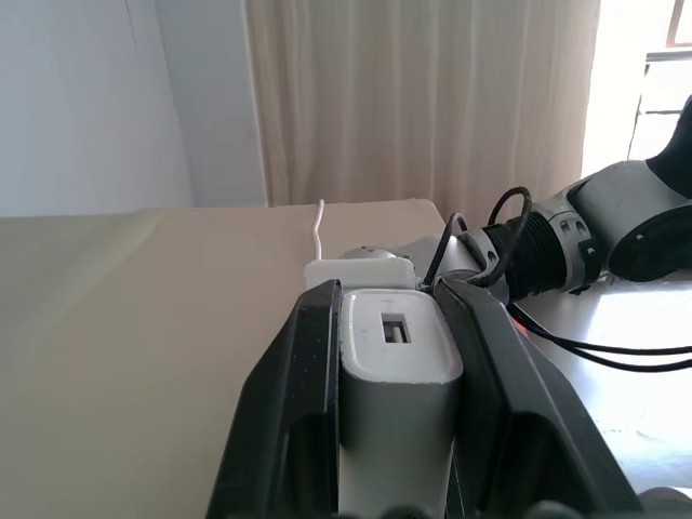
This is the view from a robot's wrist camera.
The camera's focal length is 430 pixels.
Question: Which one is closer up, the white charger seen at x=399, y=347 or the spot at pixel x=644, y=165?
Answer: The white charger seen at x=399, y=347 sits closer.

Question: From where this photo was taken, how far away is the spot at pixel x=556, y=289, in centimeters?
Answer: It's 28.3 centimeters away.

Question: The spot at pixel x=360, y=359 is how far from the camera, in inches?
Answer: Roughly 2.9 inches from the viewpoint.

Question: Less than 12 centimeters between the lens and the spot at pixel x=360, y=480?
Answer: Yes

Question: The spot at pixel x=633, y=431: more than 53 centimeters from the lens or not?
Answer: Yes

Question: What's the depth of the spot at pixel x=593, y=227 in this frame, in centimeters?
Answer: I'd say 26.8 centimeters.

